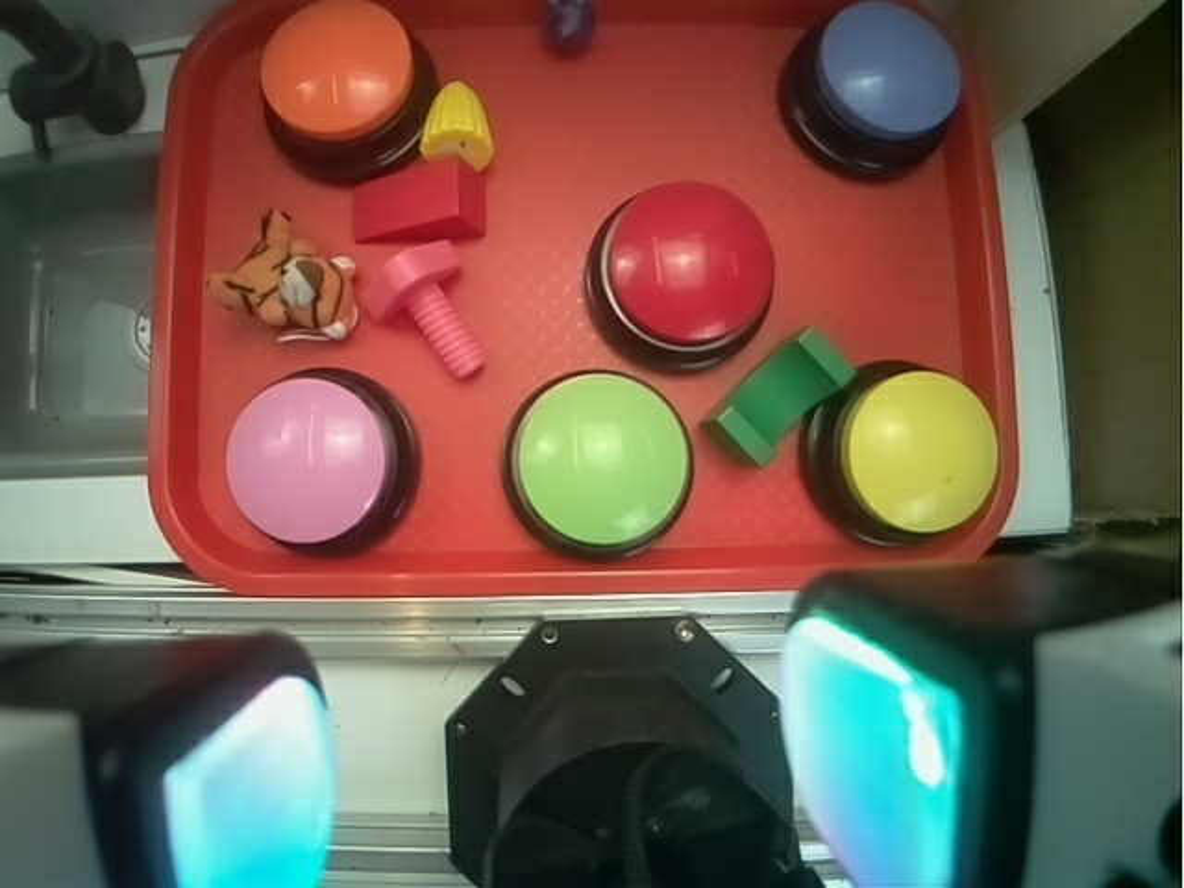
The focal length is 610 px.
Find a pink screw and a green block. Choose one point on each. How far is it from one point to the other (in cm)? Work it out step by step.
Pink screw: pixel (430, 308), depth ≈ 26.8 cm
Green block: pixel (776, 396), depth ≈ 28.0 cm
Gap in the image plane ≈ 16.1 cm
Depth gap = 28.0 - 26.8 = 1.2 cm
Distance = √(gap in the image plane² + depth gap²) = √(16.1² + 1.2²) = 16.1 cm
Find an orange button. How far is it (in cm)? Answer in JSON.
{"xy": [337, 74], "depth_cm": 25.8}
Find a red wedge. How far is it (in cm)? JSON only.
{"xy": [422, 204], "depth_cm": 27.7}
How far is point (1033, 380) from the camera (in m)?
0.295
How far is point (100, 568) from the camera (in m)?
0.288
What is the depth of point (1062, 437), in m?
0.294
